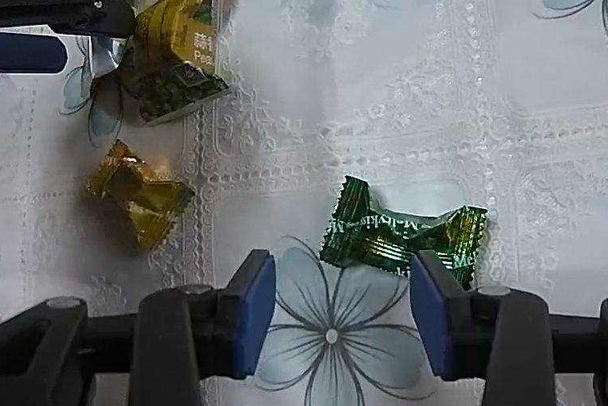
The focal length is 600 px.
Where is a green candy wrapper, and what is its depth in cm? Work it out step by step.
Pixel: (381, 238)
Edges: (331, 218), (477, 254)
Size in the image = √((477 - 331)² + (254 - 218)²) = 150 px
Physical size ≈ 5.5 cm
Distance = focal length × physical size / size in the image = 600 × 5.5 / 150 = 22.0 cm
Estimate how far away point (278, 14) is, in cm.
26.2
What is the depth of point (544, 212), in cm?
20.0
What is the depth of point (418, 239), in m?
0.205
